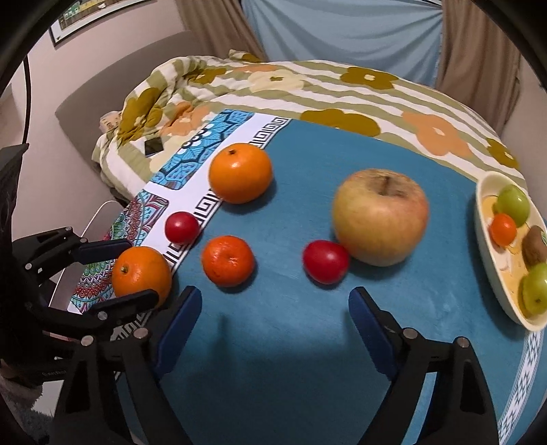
A straight line from the tomato seen at (325, 262) to the flowered quilt seen at (307, 88) would be eighty-six centimetres long.
The span of the mandarin seen at (227, 261) from edge to edge is four centimetres.
The depth of the tomato seen at (325, 262) is fourteen centimetres.
For the tomato seen at (325, 262), the width is three centimetres.
